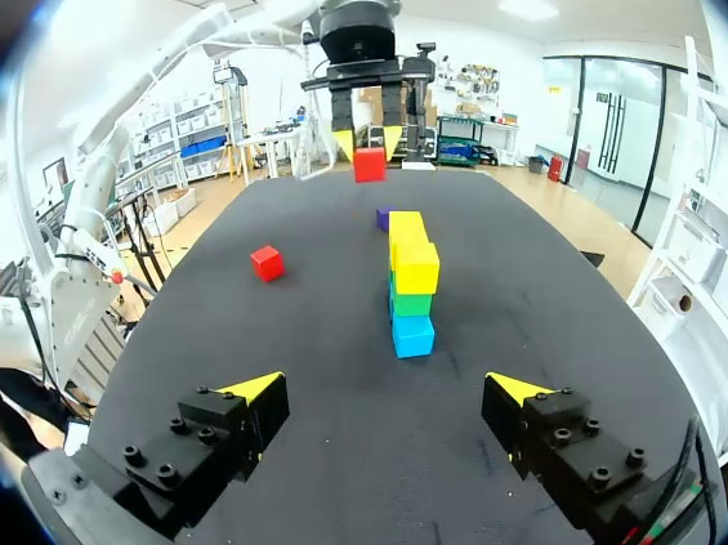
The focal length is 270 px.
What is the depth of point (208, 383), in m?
0.193
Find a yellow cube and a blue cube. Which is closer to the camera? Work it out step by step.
Yellow cube: pixel (416, 262), depth: about 19.4 cm
Blue cube: pixel (414, 333), depth: about 21.9 cm
Comparison: 19.4 < 21.9
Answer: yellow cube
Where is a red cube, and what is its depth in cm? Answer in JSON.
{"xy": [267, 262], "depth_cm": 30.1}
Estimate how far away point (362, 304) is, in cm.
28.6
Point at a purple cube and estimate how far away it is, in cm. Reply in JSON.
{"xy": [382, 213], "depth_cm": 40.4}
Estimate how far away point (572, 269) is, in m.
0.353
